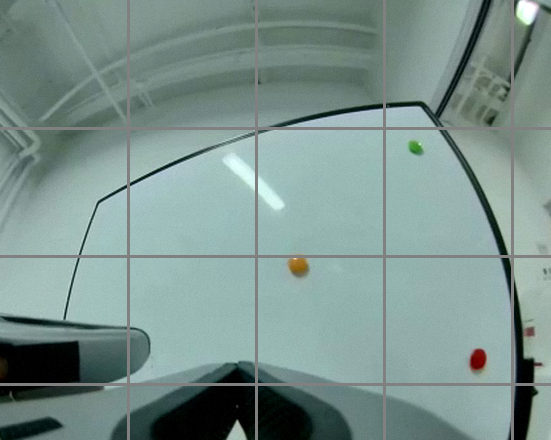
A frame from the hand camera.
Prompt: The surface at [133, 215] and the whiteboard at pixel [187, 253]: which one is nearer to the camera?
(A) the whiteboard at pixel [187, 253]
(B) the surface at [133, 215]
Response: A

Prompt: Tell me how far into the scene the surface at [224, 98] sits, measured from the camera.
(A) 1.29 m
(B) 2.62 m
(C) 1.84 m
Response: C

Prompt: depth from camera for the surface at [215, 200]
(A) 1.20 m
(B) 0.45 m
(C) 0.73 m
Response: B

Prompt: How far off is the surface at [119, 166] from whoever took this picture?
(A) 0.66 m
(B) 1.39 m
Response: B

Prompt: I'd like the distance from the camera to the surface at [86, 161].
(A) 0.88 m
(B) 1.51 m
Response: B

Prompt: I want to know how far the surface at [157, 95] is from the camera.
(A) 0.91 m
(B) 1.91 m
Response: B

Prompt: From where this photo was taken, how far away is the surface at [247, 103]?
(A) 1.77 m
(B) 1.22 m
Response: A

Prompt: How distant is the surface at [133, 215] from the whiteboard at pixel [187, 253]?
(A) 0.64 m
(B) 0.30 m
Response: B

